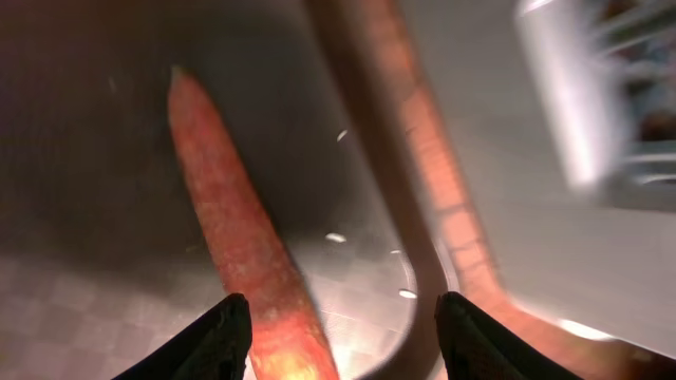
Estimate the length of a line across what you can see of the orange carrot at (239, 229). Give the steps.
Actual span: about 2.1 cm
Endpoints: (206, 242), (270, 219)
Span in the image = sqrt((270 - 206)^2 + (242 - 219)^2) = 68 px
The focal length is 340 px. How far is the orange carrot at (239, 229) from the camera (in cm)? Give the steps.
Depth = focal length * actual span / span in the image = 340 * 2.1 / 68 = 10.5 cm
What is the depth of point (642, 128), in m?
0.09
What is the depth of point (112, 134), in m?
0.12
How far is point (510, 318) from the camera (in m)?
0.16
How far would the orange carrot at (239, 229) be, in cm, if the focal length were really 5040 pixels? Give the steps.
Depth = focal length * actual span / span in the image = 5040 * 2.1 / 68 = 155.6 cm
